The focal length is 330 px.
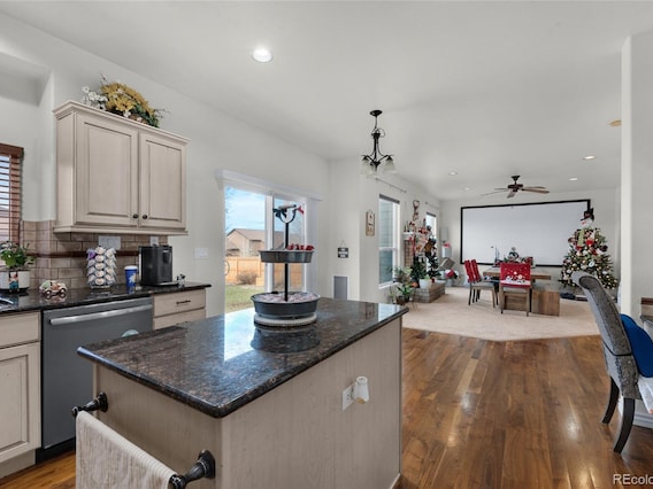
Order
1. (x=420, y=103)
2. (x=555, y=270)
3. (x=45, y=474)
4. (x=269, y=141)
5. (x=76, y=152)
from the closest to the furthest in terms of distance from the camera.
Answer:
(x=45, y=474) → (x=76, y=152) → (x=420, y=103) → (x=269, y=141) → (x=555, y=270)

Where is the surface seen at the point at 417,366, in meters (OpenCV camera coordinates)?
(0.94, 1.27, 3.45)

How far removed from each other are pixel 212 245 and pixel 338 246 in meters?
2.44

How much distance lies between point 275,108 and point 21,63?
6.56 feet

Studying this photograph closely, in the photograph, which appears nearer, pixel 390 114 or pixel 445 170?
pixel 390 114

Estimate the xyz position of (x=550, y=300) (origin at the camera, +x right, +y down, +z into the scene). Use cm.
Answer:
(392, 98, 590)

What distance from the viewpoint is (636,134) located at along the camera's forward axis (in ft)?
7.57

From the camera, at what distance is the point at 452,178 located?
7080 mm

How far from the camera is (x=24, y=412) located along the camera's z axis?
5.73ft

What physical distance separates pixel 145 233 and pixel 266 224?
5.81ft

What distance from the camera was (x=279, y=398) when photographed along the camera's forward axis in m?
0.94

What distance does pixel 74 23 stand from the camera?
2146mm

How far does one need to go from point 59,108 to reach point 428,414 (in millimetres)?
3389

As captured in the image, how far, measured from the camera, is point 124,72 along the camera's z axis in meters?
2.70

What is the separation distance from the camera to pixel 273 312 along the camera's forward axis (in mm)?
1347

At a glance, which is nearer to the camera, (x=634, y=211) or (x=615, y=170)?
(x=634, y=211)

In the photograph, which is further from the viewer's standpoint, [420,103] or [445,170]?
[445,170]

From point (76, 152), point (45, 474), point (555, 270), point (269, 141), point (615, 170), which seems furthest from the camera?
point (555, 270)

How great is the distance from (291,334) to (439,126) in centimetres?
362

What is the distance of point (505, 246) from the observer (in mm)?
9544

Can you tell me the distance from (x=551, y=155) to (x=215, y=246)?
5.30 meters

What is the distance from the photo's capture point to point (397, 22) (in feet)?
7.07

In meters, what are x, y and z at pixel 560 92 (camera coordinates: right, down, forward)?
(2.20, -1.43, 3.16)
